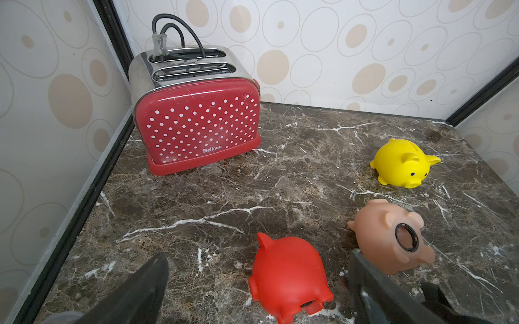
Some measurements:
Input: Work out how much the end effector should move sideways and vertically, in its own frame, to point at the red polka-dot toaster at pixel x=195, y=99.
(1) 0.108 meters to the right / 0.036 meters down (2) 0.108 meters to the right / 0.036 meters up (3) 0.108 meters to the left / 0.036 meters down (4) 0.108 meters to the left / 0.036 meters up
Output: (4)
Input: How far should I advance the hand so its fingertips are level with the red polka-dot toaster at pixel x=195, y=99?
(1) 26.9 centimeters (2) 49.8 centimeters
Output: (1)
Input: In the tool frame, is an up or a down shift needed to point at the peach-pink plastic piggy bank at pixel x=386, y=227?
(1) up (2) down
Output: (2)
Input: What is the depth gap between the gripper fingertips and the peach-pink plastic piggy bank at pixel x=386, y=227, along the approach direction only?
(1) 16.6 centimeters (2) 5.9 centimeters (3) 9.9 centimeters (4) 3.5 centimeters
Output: (1)
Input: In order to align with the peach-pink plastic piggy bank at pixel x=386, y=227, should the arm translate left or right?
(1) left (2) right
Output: (2)
